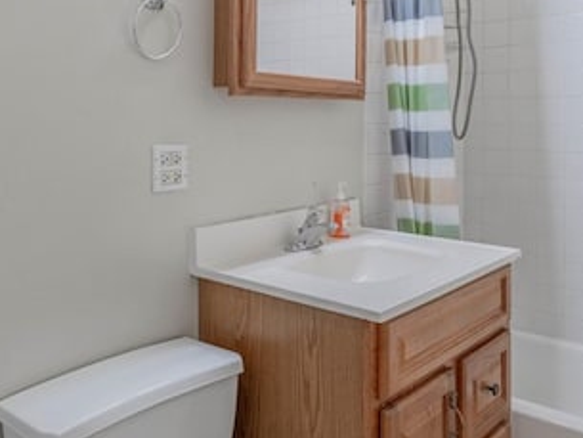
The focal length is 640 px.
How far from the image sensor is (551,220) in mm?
2591

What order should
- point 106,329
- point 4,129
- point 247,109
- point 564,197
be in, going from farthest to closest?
point 564,197 → point 247,109 → point 106,329 → point 4,129

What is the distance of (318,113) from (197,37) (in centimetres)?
53

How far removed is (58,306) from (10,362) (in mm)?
139

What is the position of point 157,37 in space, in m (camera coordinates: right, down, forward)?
(-0.32, -0.44, 1.50)

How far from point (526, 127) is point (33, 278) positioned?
80.1 inches

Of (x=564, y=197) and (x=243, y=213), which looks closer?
(x=243, y=213)

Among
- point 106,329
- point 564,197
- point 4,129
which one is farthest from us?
point 564,197

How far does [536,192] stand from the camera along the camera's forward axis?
2612mm

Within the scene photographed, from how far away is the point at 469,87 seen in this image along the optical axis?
272 cm

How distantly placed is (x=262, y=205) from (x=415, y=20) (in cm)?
83

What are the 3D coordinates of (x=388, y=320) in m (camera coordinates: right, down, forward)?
(0.20, 0.21, 1.34)

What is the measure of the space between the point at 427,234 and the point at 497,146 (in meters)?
0.78

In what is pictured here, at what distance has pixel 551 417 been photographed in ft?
6.36

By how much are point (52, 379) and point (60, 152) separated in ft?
1.58

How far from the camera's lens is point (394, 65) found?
213 centimetres

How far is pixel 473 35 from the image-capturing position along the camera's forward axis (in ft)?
8.86

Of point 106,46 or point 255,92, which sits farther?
point 255,92

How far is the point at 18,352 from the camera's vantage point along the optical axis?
1327 millimetres

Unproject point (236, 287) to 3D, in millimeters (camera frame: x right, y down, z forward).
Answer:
(-135, 164, 1574)

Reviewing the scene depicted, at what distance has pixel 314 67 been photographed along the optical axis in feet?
6.04

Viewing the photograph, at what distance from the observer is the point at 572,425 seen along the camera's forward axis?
1.89 metres

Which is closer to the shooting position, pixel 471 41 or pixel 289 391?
pixel 289 391
